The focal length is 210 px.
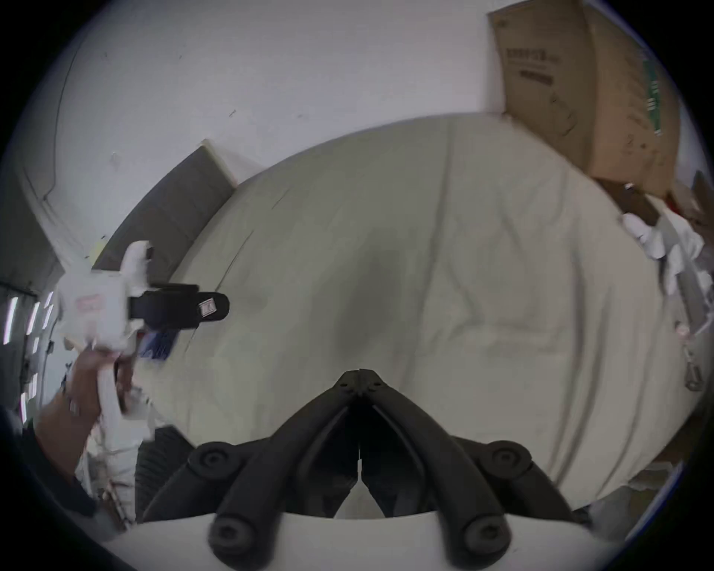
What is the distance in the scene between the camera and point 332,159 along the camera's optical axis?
0.68 metres

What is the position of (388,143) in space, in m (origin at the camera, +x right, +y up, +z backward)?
(0.107, 0.491, -0.616)

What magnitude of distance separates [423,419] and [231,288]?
49.1 cm

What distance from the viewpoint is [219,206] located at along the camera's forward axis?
0.97 m

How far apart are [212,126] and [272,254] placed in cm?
107.9

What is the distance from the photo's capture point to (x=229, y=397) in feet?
0.90

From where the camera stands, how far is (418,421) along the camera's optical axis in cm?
6.4

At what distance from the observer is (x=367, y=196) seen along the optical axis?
445 millimetres

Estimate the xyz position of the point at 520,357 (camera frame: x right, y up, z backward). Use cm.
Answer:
(18.5, -8.0, -18.3)

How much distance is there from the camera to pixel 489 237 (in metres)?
0.28

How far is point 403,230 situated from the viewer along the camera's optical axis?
0.35 meters

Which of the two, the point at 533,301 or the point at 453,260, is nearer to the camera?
the point at 533,301

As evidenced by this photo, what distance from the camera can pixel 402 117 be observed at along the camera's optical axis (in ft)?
2.40

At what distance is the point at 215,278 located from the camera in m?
0.50

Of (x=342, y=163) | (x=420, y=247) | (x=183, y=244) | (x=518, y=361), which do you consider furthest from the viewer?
(x=183, y=244)

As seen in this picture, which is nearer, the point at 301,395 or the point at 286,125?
the point at 301,395

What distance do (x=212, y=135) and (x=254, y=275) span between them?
1.11 metres

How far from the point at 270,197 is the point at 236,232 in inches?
6.83

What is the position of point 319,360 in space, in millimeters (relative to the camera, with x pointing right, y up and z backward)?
(-50, -99, -266)

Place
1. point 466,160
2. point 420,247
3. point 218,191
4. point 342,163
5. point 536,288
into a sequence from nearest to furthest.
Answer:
point 536,288
point 420,247
point 466,160
point 342,163
point 218,191

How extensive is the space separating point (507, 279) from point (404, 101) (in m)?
0.90

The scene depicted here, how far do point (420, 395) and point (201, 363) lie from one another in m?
0.41

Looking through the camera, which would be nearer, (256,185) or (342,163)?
(342,163)
